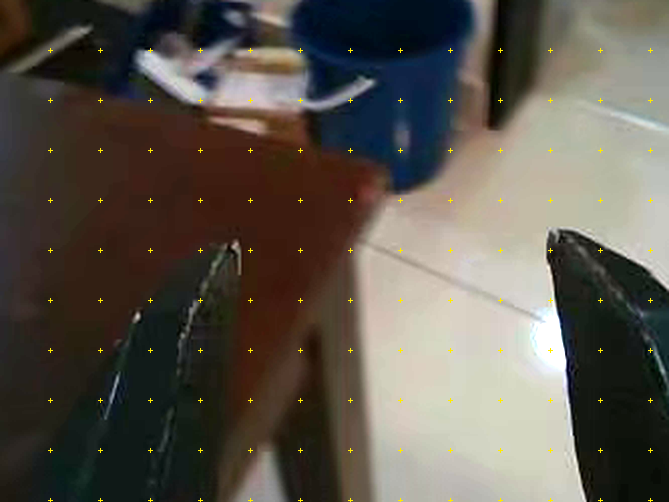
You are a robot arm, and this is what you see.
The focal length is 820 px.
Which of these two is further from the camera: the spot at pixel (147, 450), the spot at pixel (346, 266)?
The spot at pixel (346, 266).

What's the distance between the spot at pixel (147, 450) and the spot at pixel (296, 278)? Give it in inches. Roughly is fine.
9 inches.

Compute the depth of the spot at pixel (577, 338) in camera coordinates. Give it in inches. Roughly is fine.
4 inches.

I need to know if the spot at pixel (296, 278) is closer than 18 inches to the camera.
Yes.

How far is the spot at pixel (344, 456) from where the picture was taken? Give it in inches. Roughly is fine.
16 inches.

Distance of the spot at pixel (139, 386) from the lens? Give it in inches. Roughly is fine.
3 inches.

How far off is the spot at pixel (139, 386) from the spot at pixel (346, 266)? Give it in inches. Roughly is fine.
9 inches.

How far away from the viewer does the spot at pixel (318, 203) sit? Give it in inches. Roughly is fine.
12 inches.

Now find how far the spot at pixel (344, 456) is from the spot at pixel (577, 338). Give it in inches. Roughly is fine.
12 inches.

